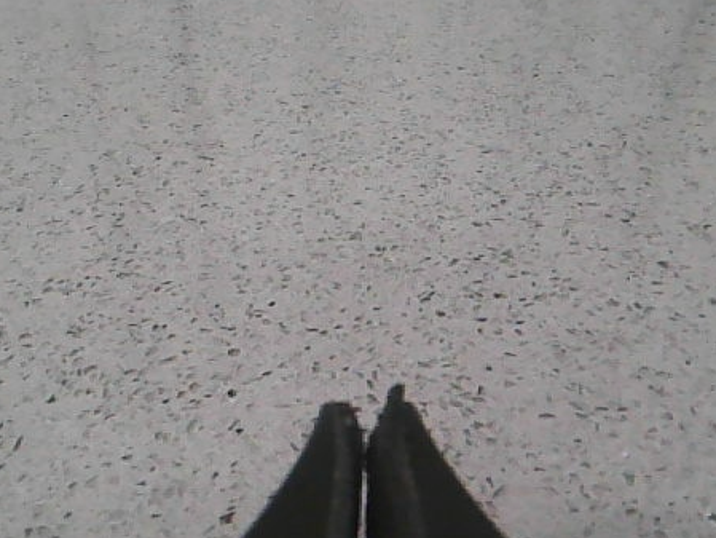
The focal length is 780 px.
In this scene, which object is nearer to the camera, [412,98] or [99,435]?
[99,435]

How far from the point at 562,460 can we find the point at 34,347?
13.2cm

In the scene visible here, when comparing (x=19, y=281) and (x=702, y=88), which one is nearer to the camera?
(x=19, y=281)

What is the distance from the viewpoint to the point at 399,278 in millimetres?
222

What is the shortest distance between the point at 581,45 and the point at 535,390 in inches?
8.92

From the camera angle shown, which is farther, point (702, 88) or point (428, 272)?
point (702, 88)

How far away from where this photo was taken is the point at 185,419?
7.19 inches

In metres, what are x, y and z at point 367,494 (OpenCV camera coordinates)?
(0.001, 0.030, 0.105)

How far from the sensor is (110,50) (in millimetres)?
368

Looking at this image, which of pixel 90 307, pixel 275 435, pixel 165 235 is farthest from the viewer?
pixel 165 235

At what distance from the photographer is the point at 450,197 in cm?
25.7

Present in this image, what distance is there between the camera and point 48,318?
21.3 centimetres

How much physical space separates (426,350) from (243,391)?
1.83 inches

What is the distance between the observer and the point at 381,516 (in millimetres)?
95

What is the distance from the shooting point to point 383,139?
29.0cm

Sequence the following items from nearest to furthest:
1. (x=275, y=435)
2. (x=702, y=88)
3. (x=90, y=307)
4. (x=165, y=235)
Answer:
(x=275, y=435)
(x=90, y=307)
(x=165, y=235)
(x=702, y=88)

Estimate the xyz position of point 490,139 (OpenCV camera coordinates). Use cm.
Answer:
(4.9, -4.8, 28.8)

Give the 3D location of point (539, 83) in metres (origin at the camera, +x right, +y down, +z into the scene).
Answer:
(0.076, -0.078, 0.327)

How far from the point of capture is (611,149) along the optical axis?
11.01 inches

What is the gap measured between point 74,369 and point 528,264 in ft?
0.41

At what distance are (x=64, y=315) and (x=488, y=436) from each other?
0.382ft

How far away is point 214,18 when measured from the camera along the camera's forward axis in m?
0.40

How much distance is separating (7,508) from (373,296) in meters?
0.10
